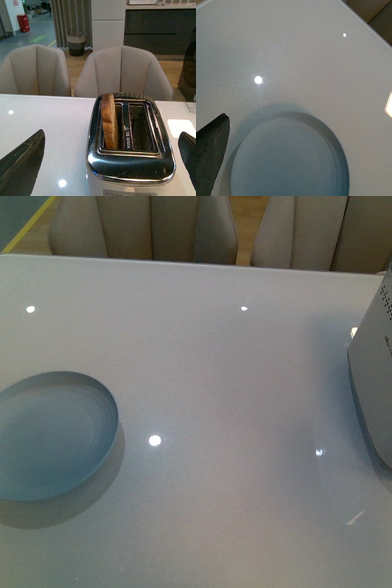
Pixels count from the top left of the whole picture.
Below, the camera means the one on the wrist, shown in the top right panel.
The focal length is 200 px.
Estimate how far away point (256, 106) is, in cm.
35.6
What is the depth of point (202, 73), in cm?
34.5
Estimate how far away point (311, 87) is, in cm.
42.2
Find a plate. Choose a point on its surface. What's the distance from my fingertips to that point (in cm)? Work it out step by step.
Where the fingertips would meet: at (309, 121), depth ≈ 10.2 cm
Plate: at (290, 157), depth ≈ 33.3 cm
Forward = object depth − fingertip depth = 33.3 − 10.2 = 23.1 cm
Right of the fingertips ≈ -1.1 cm
Down from the fingertips ≈ 10.9 cm
Distance = √(forward² + right² + down²) = √(23.1² + (-1.1)² + 10.9²) = 25.6 cm
